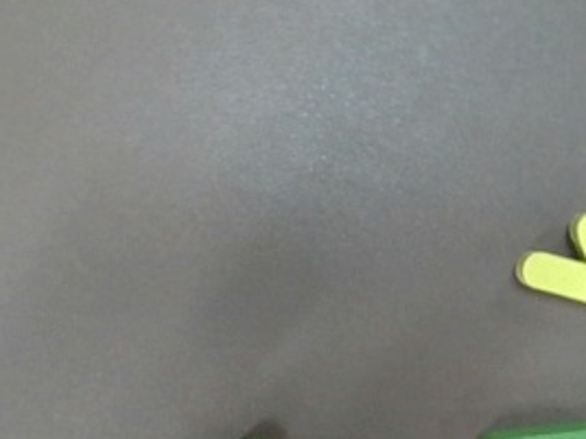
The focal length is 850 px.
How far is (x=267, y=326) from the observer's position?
20.8 centimetres

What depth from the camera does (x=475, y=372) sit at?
0.207 metres

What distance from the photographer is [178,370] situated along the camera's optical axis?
0.685 feet

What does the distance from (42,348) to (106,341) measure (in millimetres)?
16

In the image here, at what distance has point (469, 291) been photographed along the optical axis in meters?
0.207

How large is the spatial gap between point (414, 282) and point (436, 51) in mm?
55

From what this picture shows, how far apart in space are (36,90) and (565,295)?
0.136 metres

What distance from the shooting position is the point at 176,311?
20.9cm

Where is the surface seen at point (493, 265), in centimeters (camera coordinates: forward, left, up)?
(20.7, -4.9, -1.1)

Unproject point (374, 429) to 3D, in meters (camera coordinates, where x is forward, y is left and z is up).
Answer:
(0.208, -0.020, -0.053)

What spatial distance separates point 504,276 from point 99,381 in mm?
104

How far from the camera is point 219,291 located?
0.683ft

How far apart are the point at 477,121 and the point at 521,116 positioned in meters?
0.010

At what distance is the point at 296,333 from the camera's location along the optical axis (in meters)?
0.208

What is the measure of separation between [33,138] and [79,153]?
1.2cm

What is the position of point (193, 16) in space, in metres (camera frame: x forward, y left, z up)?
(0.208, 0.024, 0.048)

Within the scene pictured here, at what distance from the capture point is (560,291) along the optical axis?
0.199 meters

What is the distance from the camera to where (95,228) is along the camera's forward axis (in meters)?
0.209
